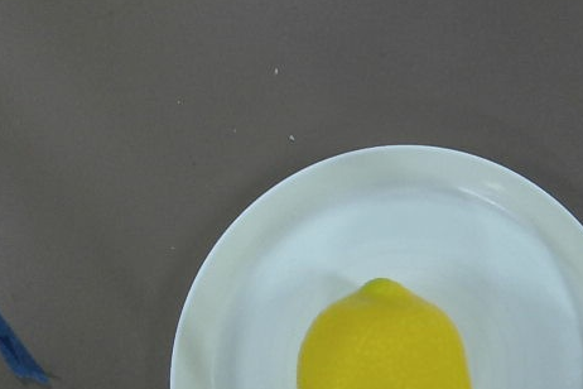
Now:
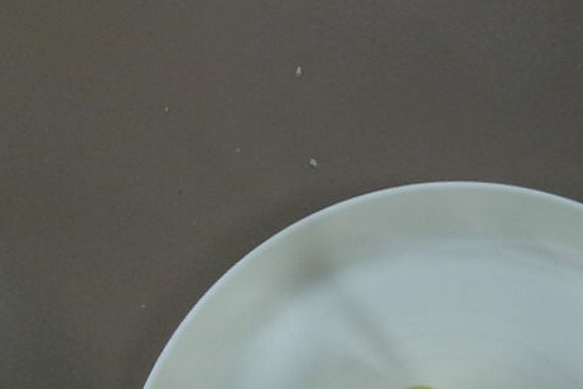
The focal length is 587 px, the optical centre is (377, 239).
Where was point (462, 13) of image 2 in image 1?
[392, 25]
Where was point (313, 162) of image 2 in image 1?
[291, 137]
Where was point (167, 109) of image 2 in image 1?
[178, 102]
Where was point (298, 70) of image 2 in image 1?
[276, 70]
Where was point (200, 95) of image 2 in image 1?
[202, 91]
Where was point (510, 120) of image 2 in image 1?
[430, 101]
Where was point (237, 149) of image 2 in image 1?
[234, 130]
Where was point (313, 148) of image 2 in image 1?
[291, 127]
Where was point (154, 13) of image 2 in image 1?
[162, 30]
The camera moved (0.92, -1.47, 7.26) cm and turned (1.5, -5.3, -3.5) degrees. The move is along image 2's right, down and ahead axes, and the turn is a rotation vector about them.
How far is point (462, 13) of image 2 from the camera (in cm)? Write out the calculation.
Match in image 1: (392, 25)
Lens distortion: small
Without the rotation = (392, 25) rotated by (-1.5, 5.3, 3.5) degrees = (459, 44)
Disparity in y = 44 − 13 = 31 px
Pixels from centre = 44 − 239 = -195 px
Depth = (focal length × move down − pixels from centre × move ahead) ÷ disparity = (587 × (-1.47) − (-195) × 7.26) ÷ 31 = (-862.89 − (-1415.7)) ÷ 31 = 552.81 ÷ 31 = 17.8 cm
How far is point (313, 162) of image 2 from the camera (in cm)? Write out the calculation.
Match in image 1: (291, 137)
Lens distortion: small
Without the rotation = (291, 137) rotated by (-1.5, 5.3, 3.5) degrees = (352, 150)
Disparity in x = 352 − 313 = 39 px
Pixels from centre = 352 − 377 = -25 px
Depth = (focal length × move right − pixels from centre × move ahead) ÷ disparity = (587 × 0.92 − (-25) × 7.26) ÷ 39 = (540.04 − (-181.5)) ÷ 39 = 721.54 ÷ 39 = 18.5 cm
